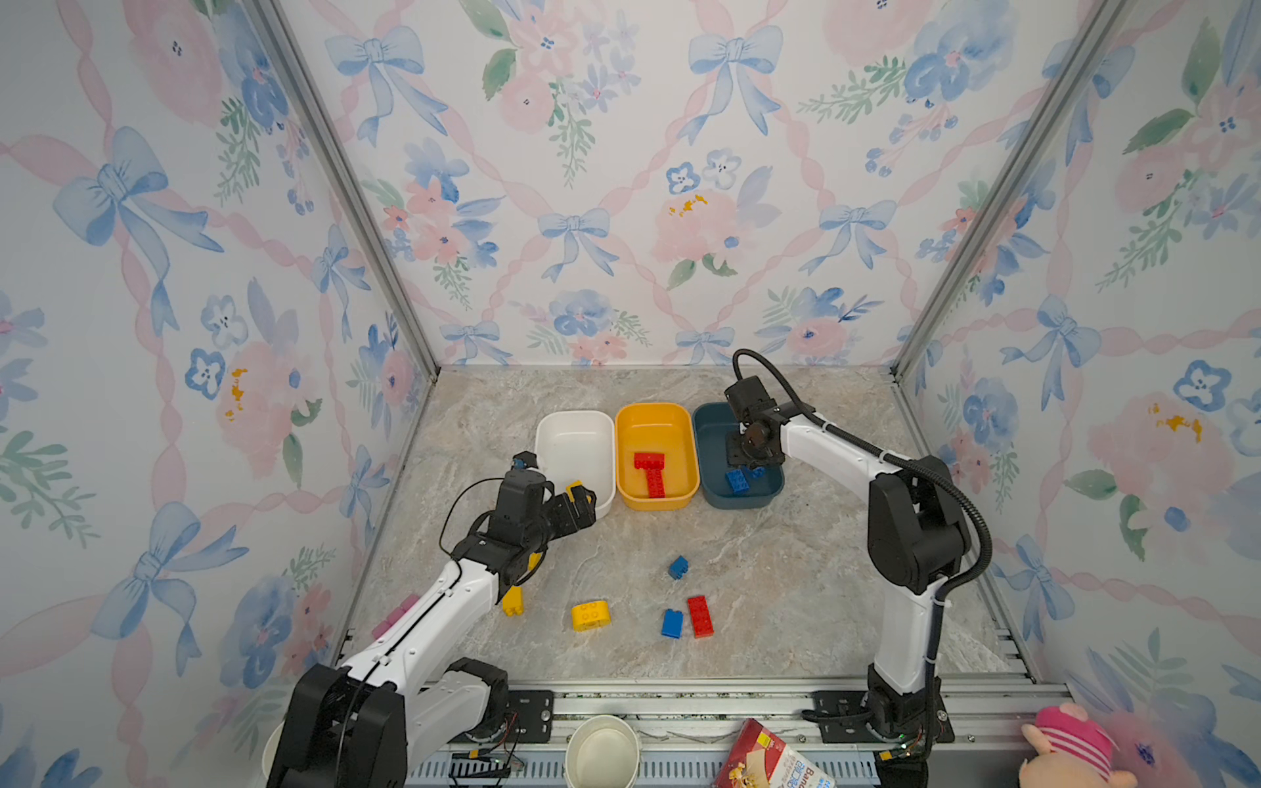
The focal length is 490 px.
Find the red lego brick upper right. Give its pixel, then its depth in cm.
(642, 460), 102.2 cm
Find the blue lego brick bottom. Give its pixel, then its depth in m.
(672, 627), 0.836 m
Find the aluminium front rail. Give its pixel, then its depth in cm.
(678, 724), 75.6 cm
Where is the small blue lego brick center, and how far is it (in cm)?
(680, 565), 89.0 cm
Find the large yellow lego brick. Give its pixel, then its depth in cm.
(594, 614), 82.1 cm
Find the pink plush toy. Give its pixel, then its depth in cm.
(1070, 739), 68.3 cm
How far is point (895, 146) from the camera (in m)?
0.866
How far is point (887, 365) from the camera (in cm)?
126.7
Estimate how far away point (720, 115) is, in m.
0.834
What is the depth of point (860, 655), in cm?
81.9
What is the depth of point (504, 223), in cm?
97.8
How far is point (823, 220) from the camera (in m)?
0.973
